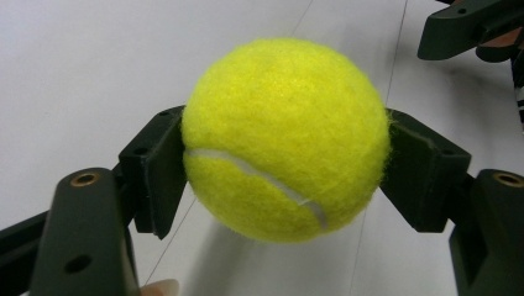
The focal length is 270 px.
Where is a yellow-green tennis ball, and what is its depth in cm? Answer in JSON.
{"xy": [286, 137], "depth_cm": 5.5}
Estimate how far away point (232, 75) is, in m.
0.061
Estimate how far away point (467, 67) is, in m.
0.253
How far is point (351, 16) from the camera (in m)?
0.273
